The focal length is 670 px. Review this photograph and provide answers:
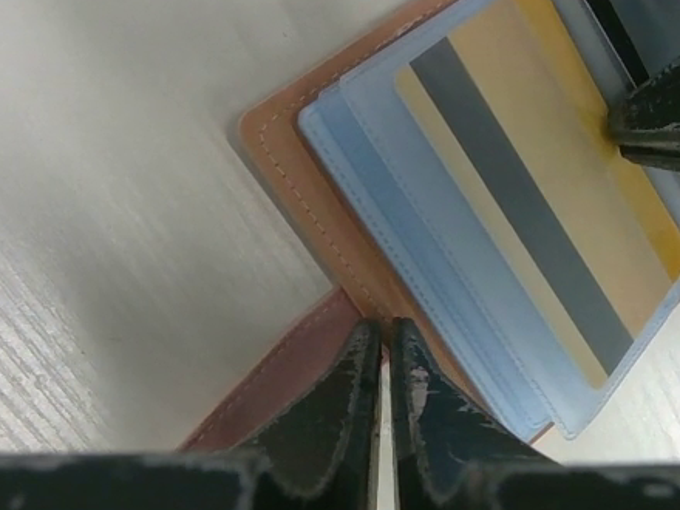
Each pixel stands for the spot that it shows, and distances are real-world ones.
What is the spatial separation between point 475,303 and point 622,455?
71 millimetres

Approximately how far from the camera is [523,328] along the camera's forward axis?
14.8 cm

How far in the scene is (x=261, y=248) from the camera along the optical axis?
0.146 metres

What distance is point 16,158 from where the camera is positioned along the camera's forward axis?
0.132 meters

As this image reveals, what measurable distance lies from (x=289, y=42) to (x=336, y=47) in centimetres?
1.0

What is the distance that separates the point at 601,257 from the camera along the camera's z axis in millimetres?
155

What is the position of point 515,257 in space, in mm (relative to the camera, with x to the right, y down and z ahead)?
(39, 1, 147)

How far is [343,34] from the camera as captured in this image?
0.487ft

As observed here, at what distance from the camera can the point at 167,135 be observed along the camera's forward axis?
0.140 metres

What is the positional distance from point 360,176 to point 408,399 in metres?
0.057

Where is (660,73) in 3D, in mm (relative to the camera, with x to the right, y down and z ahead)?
(75, -42, 149)

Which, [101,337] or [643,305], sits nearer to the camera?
[101,337]

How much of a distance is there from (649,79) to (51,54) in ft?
0.425

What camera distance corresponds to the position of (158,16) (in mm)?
138

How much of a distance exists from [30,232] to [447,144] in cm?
8.5

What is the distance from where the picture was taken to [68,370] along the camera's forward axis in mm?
137

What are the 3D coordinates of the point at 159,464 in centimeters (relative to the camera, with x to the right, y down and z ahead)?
(-0.9, 1.1, 3.4)

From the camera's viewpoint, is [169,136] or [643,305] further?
[643,305]

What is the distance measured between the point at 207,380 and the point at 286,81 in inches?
2.61

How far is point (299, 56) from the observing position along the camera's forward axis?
5.75 inches

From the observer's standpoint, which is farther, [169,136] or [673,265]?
[673,265]
